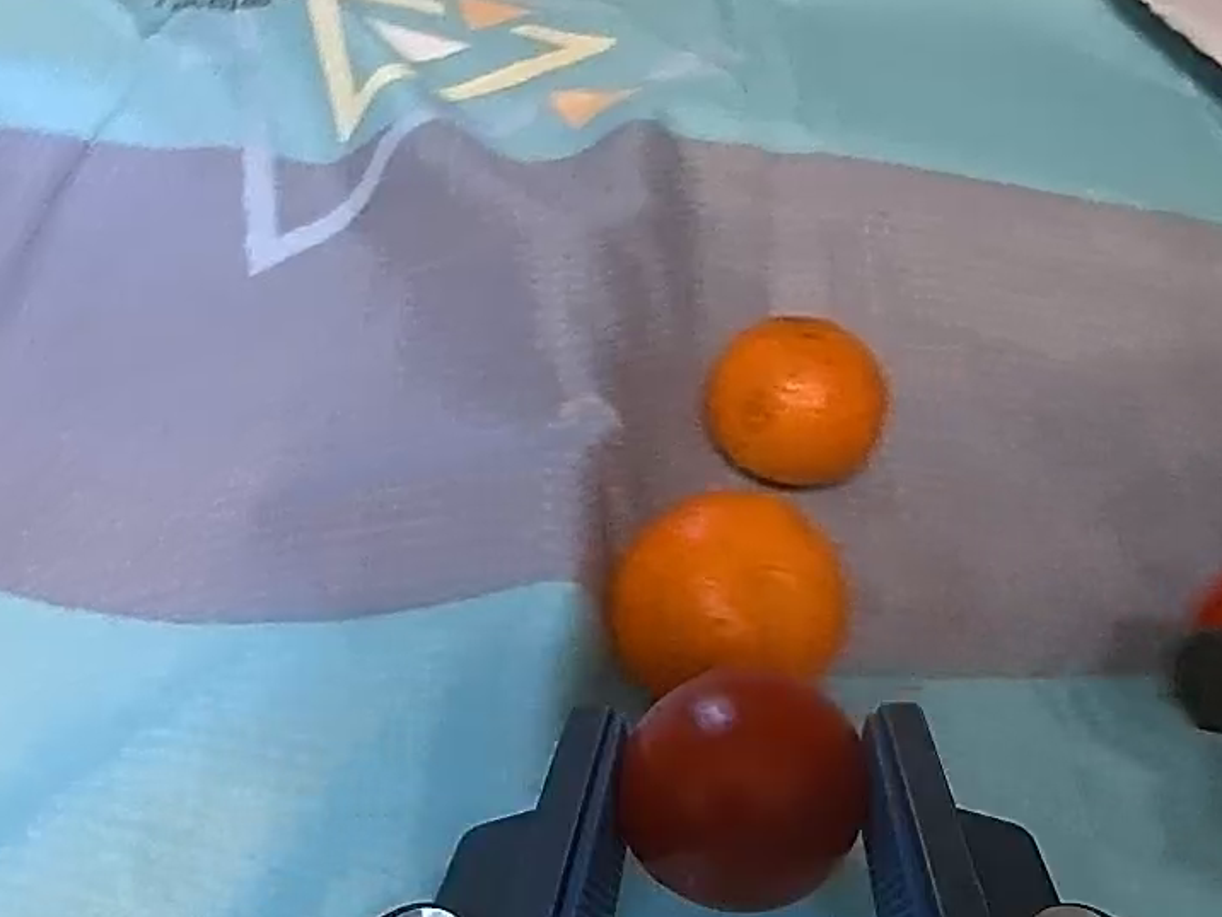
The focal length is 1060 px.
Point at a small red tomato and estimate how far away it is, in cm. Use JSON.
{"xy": [744, 776], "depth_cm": 10.6}
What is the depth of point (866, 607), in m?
0.236
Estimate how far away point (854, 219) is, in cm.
30.3
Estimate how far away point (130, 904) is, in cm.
14.8
